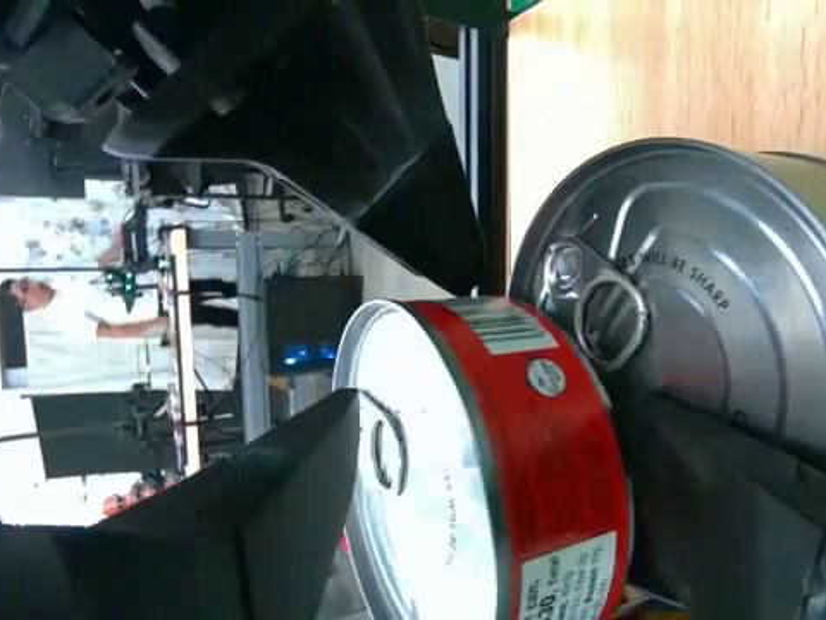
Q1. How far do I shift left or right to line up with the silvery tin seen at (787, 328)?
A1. Looks like 1.5 in to the right.

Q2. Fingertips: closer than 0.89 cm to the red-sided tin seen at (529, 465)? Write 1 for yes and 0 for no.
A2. 0

